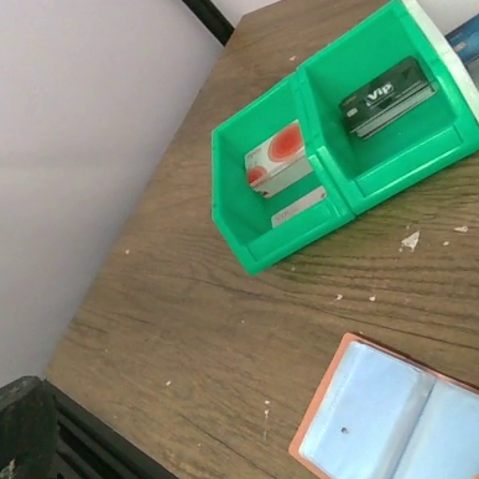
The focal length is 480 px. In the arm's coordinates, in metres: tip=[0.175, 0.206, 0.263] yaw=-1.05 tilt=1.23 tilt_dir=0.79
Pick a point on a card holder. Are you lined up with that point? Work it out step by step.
Card holder: pixel (394, 433)
Where the gripper would land if lowered vertically: right of the picture
Gap right in the picture ≈ -0.084 m
Gap up in the picture ≈ 0.072 m
Picture right, in the arm's axes = (cos(yaw), sin(yaw)) = (cos(-1.05), sin(-1.05)) = (0.498, -0.867)
Picture up, in the arm's axes = (-sin(yaw), cos(yaw)) = (0.867, 0.498)
Move = gap right × picture right + gap up × picture up = -0.084 × (0.498, -0.867) + 0.072 × (0.867, 0.498) = (0.021, 0.109) m
Target = tip + move = (0.175, 0.206) + (0.021, 0.109) = (0.196, 0.315) m
Distance to move = √(0.021² + 0.109²) = 0.111 m
Lined up (within 0.02 m)? 0.111 ≥ 0.02, so no
